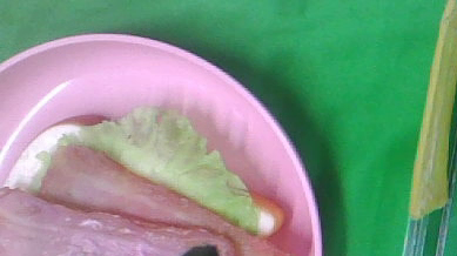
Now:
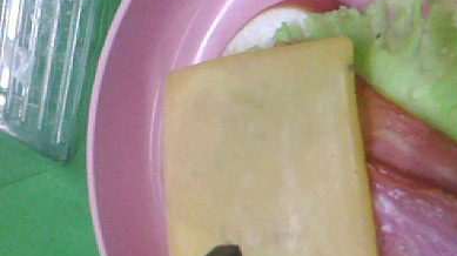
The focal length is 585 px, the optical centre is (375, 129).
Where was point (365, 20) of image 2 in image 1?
[120, 128]
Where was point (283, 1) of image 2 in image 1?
[63, 120]
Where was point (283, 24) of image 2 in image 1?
[63, 134]
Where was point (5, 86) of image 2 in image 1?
out of view
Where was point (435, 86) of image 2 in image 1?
[169, 163]
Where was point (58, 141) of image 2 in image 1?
out of view
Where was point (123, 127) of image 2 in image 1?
out of view
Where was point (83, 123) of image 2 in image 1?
out of view
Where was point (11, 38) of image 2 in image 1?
out of view
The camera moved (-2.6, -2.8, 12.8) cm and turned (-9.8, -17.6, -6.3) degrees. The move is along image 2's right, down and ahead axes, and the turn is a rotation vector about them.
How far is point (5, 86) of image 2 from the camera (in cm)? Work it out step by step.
Same point in image 1: out of view, so can't triangulate
Depth by eye ≈ 28.1 cm
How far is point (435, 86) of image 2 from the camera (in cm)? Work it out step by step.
Same point in image 1: (169, 163)
Lens distortion: small
Without the rotation = (169, 163) rotated by (9.8, 17.6, 6.3) degrees = (359, 51)
Parallax in x = 359 - 435 = -76 px
Pixels from centre = 359 - 375 = -16 px
Depth = (focal length × move right - pixels from centre × move ahead) / parallax = (585 × (-2.6) - (-16) × 12.8) / (-76) = (-1521 - (-204.8)) / (-76) = -1316.2 / (-76) = 17.3 cm
